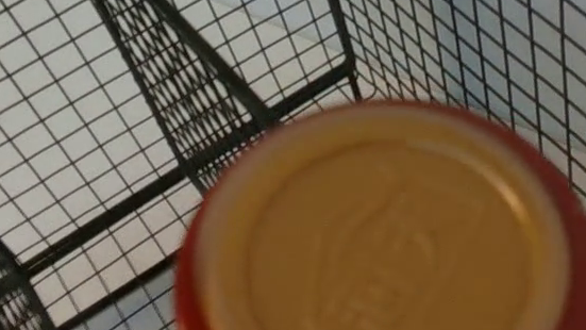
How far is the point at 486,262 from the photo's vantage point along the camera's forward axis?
7.5 centimetres

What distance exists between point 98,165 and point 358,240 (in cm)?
46.8

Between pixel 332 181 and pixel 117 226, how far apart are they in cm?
43.0

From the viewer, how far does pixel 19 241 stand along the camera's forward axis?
51.1cm

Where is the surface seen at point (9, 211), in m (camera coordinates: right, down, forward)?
(-0.150, 0.024, 0.526)

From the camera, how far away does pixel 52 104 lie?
0.57 m

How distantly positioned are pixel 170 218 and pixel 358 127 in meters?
0.42

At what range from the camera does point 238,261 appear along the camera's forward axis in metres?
0.08

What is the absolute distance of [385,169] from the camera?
80 mm

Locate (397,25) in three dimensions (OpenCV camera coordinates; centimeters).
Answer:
(5.2, -7.0, 47.6)

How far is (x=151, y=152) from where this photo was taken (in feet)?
1.73

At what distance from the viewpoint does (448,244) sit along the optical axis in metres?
0.08

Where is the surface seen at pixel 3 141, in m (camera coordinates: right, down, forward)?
(-0.164, -0.014, 0.562)

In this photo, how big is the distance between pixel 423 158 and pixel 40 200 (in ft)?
1.53

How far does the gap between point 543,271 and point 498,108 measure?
15.91 inches

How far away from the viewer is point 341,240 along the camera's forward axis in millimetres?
77

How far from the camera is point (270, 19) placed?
55.6 cm
